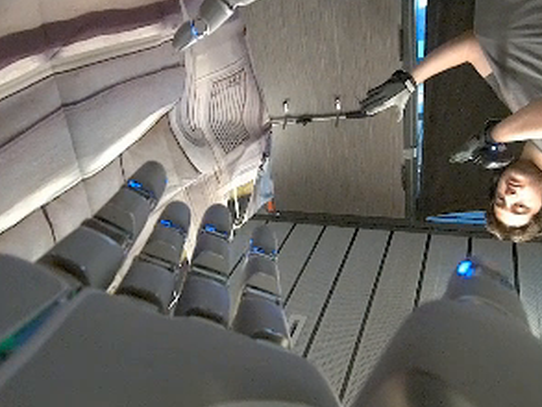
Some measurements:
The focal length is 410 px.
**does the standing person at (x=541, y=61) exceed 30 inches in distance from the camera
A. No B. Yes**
B. Yes

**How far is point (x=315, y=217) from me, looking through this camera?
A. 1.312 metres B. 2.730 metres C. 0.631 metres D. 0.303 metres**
B. 2.730 metres

